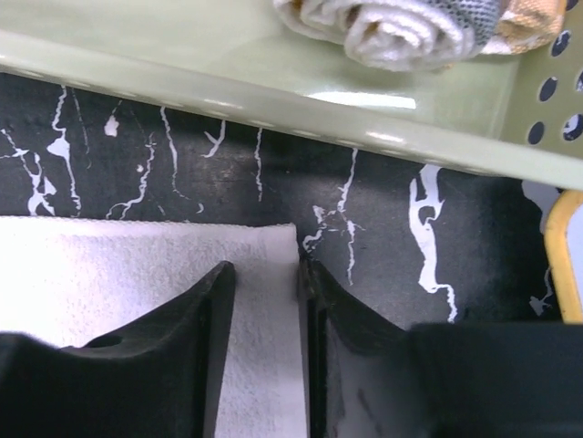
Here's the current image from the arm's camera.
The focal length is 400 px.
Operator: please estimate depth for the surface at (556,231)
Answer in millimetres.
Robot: 127 mm.
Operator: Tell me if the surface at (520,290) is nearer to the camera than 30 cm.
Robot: Yes.
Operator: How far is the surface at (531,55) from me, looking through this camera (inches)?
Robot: 5.5 in.
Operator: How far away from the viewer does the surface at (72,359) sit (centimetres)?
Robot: 3.7 cm.
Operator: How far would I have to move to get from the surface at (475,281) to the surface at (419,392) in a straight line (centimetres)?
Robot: 14.0 cm.
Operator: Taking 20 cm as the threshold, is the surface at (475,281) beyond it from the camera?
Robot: No.
